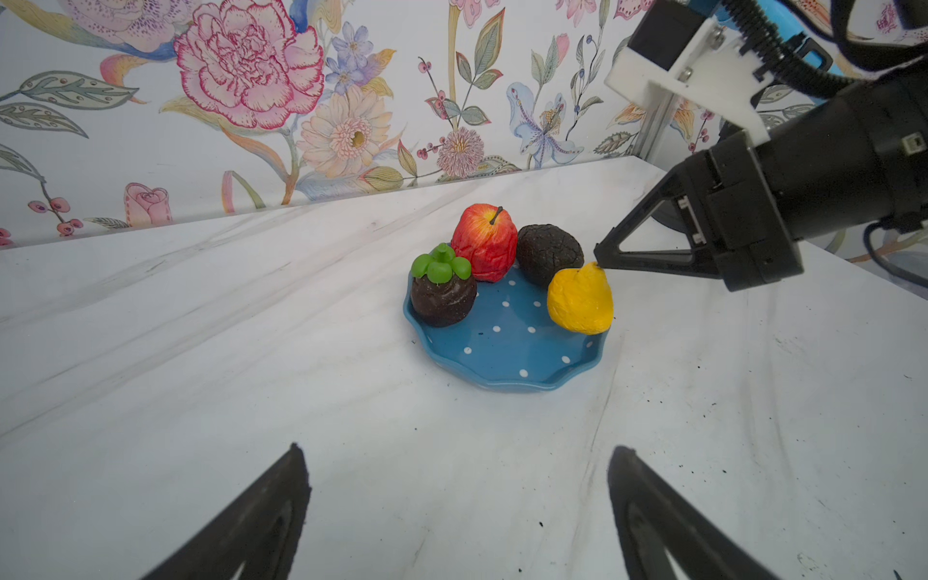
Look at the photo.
Query: In order to align with the shallow blue polka-dot fruit bowl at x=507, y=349, should the arm translate left or right?
Result: right
Query: Is the gripper more to the left than the red apple is?
Result: yes
Query: Give me the side offset to the yellow toy lemon, measured from the fingertips. Use cm. A rough figure will do.
Result: 10 cm to the right
